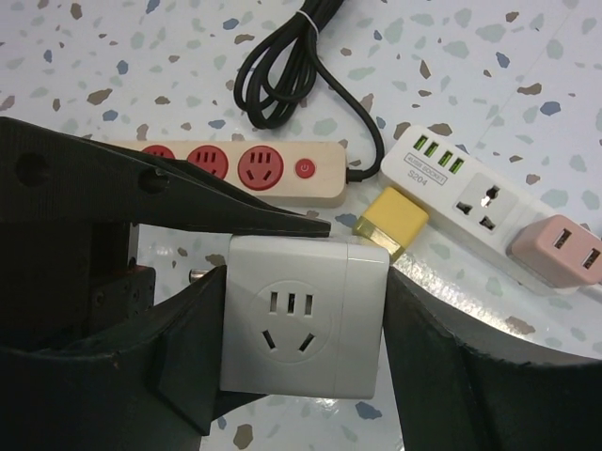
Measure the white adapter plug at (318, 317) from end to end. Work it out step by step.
True span: about 5.6 cm
Edges: (225, 311), (381, 322)
Span in pixels = sqrt((381 - 225)^2 + (322 - 311)^2) = 156 px
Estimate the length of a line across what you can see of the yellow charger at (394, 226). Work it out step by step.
True span: about 4.0 cm
Edges: (368, 207), (413, 240)
Span in pixels = sqrt((413 - 368)^2 + (240 - 207)^2) = 56 px
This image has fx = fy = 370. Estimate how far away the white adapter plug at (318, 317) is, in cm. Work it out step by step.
Distance = focal length * true span / span in pixels = 370 * 5.6 / 156 = 13.3 cm
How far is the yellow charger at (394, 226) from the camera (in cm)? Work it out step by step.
Distance = focal length * true span / span in pixels = 370 * 4.0 / 56 = 26.4 cm
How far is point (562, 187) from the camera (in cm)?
28.5
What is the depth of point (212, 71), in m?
0.344
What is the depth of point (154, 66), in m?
0.354
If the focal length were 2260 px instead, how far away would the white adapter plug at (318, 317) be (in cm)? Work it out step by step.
Distance = focal length * true span / span in pixels = 2260 * 5.6 / 156 = 81.1 cm
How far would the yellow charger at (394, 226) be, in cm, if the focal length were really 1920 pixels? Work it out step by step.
Distance = focal length * true span / span in pixels = 1920 * 4.0 / 56 = 137.1 cm
